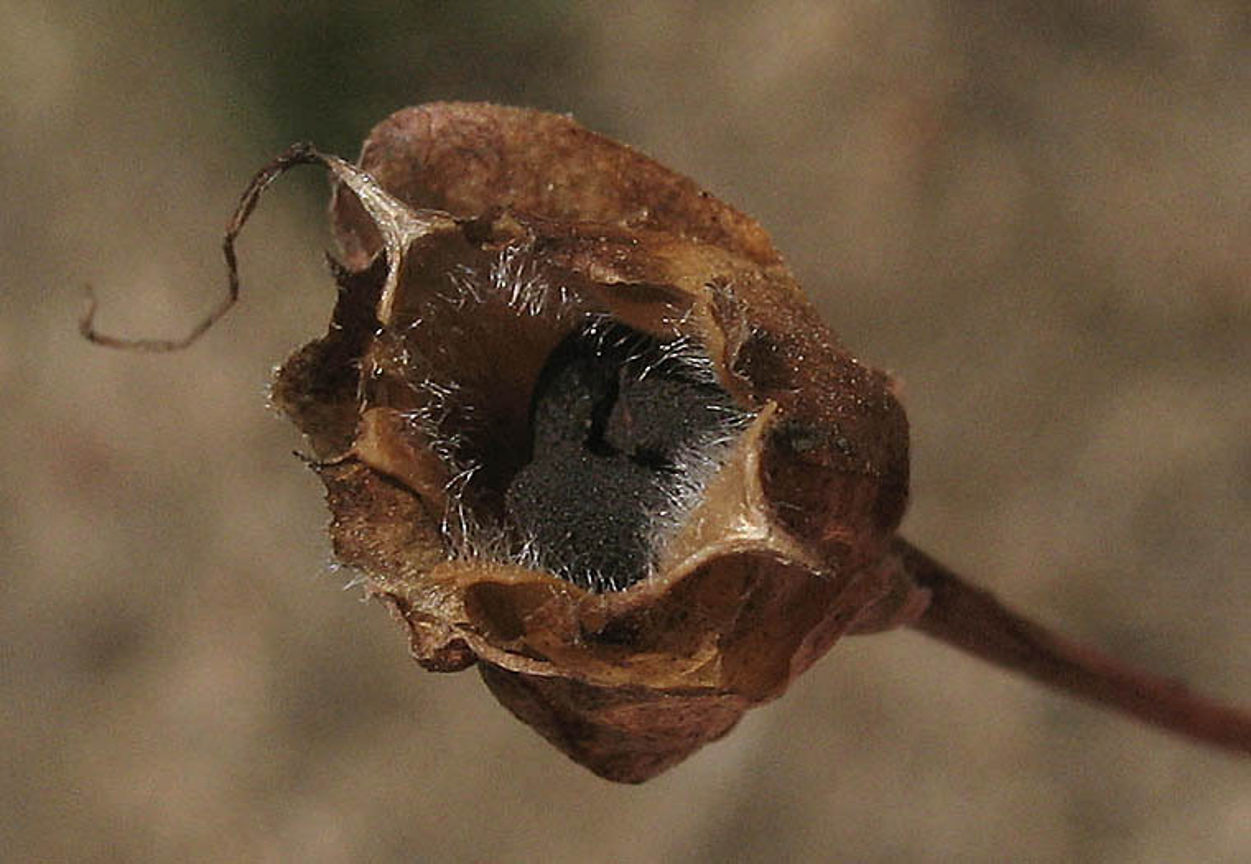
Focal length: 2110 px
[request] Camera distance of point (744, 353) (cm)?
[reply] About 3.0 cm.
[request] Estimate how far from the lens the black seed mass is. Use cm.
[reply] About 3.2 cm.
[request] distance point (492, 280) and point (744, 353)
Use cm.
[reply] About 0.4 cm.
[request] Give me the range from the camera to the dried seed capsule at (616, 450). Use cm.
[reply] About 3.2 cm.
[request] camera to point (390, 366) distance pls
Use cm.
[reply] About 3.2 cm.
